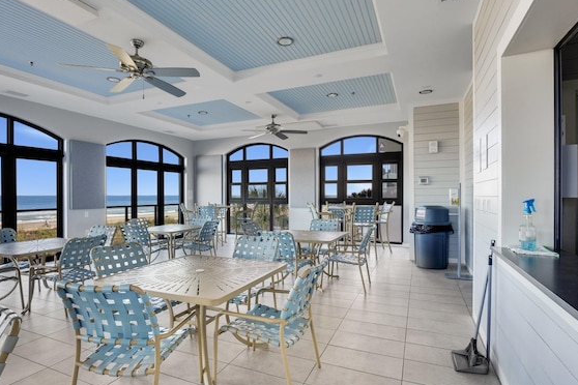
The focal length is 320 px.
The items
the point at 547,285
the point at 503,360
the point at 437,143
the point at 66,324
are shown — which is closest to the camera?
the point at 547,285

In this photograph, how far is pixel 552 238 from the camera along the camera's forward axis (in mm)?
2154

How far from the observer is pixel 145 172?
884 cm

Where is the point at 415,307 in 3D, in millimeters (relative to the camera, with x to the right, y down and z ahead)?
(1463, 1340, 3735)

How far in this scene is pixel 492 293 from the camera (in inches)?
97.7

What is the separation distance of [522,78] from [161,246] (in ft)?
22.6

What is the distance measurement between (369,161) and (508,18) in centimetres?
646

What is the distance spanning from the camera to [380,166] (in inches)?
335

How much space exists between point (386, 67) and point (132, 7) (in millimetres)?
3221

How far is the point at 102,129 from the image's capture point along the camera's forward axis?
739 centimetres

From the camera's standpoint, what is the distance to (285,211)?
9.58 meters

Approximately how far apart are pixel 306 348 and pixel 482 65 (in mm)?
3008

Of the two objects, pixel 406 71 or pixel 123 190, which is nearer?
pixel 406 71

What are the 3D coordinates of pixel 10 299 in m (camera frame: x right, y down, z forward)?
(-3.57, 1.37, 3.96)

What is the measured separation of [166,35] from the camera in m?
3.66

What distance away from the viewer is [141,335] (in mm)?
1683

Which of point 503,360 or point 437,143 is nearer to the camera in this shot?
point 503,360

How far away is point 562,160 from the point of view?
217 centimetres

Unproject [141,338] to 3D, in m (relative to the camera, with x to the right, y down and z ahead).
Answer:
(-0.80, 0.79, 1.69)

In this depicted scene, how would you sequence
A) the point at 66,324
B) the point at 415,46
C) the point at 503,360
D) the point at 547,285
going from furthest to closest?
the point at 415,46, the point at 66,324, the point at 503,360, the point at 547,285

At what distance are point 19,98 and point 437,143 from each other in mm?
7788

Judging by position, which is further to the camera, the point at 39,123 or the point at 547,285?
the point at 39,123

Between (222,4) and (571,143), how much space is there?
3.24 meters
